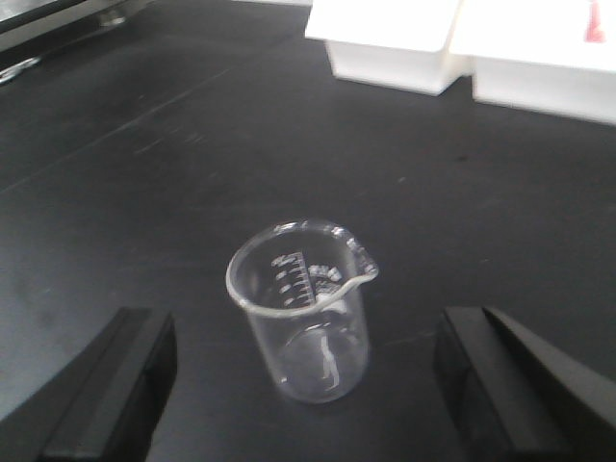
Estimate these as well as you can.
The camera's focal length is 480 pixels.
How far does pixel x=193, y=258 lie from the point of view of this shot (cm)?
34.7cm.
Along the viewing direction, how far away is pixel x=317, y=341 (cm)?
22.5cm.
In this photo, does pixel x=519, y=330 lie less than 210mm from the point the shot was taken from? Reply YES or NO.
YES.
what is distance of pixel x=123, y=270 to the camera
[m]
0.348m.
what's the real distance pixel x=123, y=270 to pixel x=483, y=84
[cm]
34.4cm.
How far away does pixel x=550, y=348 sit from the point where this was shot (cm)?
8.7cm.
